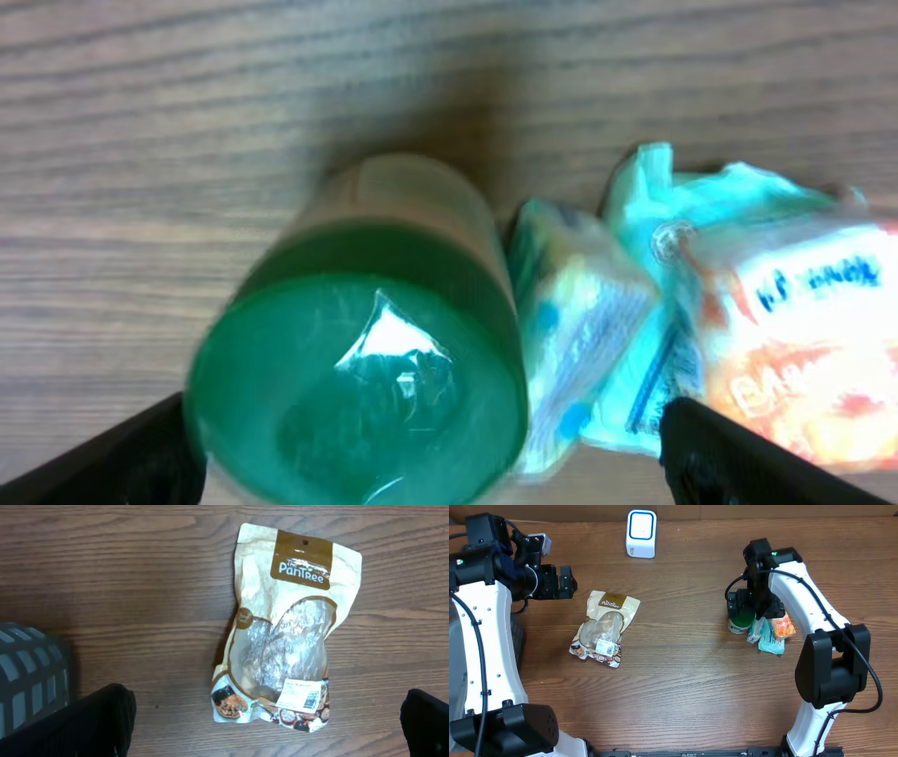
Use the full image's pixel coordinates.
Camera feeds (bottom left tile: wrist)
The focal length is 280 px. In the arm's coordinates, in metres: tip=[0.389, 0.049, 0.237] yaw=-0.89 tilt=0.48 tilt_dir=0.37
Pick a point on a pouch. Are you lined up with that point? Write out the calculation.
Pouch: pixel (286, 632)
Going straight down, the gripper lands at: (234, 631)
Offset right in the image: about 0.055 m
Offset up in the image: about -0.001 m
Image right, in the arm's axes = (cos(yaw), sin(yaw)) = (cos(-0.89), sin(-0.89)) = (0.629, -0.777)
Image up, in the arm's axes = (-sin(yaw), cos(yaw)) = (0.777, 0.629)
Move = offset right * image right + offset up * image up = 0.055 * (0.629, -0.777) + (-0.001) * (0.777, 0.629) = (0.034, -0.043) m
Target = tip + move = (0.389, 0.049) + (0.034, -0.043) = (0.423, 0.006) m
Length of the move = sqrt(0.034^2 + (-0.043)^2) = 0.055 m
Lined up (within 0.02 m)? 0.055 >= 0.02, so no
